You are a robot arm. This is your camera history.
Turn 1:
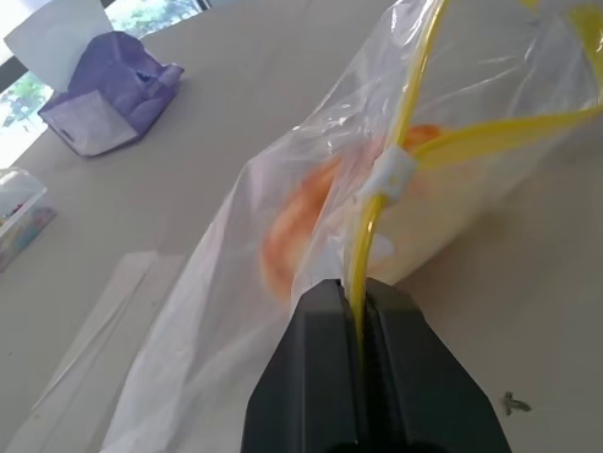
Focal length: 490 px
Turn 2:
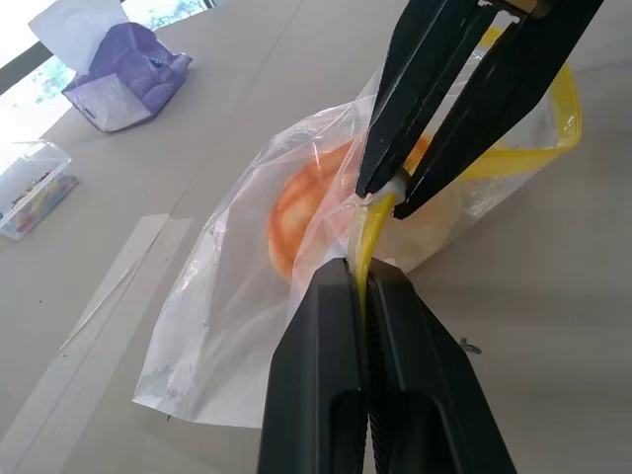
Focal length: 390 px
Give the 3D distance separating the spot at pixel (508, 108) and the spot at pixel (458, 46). That's roughly 0.8 inches.
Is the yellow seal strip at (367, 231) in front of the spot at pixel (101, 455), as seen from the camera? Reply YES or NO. YES
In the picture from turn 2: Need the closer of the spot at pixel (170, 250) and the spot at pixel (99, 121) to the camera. The spot at pixel (170, 250) is the nearer one.
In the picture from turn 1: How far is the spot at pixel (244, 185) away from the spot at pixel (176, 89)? Best guess: 11.7 inches.
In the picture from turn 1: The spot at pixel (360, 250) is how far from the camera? That's 3.4 inches.
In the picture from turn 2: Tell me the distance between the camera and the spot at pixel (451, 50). It's roughly 3.3 inches from the lens.
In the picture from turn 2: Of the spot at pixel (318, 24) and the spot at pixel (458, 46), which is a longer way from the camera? The spot at pixel (318, 24) is deeper.
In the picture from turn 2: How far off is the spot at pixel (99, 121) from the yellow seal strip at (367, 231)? I get 18.1 inches.
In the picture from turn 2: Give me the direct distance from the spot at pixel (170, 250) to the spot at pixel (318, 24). Estimated: 12.4 inches.
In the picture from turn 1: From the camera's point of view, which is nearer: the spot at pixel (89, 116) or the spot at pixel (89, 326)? That would be the spot at pixel (89, 326).
